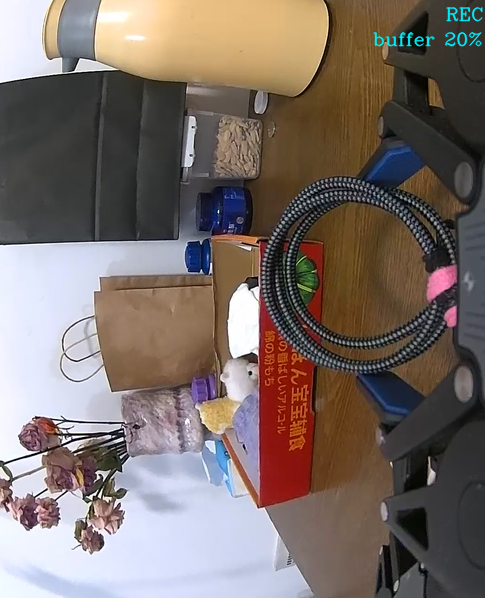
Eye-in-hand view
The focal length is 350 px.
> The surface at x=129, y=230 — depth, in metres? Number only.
0.474
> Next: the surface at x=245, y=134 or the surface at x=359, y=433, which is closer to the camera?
surface at x=359, y=433
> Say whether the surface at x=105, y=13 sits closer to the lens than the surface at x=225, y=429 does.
Yes
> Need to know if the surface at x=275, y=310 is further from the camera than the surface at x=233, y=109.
No
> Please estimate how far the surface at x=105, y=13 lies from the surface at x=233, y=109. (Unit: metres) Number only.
0.348
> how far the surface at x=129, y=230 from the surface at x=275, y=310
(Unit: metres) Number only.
0.382
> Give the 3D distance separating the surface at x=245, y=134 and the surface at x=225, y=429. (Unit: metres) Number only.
0.463
